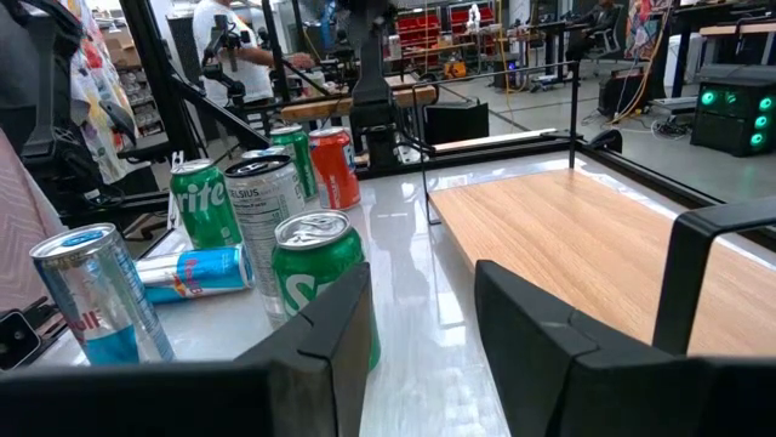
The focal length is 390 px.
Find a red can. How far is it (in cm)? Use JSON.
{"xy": [332, 155], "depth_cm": 58.9}
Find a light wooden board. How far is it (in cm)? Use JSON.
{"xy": [548, 223], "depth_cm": 38.6}
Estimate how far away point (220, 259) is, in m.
0.41
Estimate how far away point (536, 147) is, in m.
0.75
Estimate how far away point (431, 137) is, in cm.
304.0
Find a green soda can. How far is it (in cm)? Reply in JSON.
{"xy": [198, 183], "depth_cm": 48.3}
